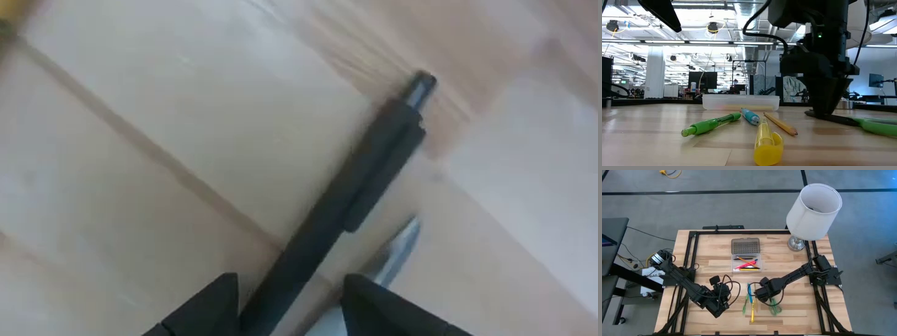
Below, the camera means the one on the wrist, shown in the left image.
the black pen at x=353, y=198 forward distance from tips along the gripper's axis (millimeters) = 7
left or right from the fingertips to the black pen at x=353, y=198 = right
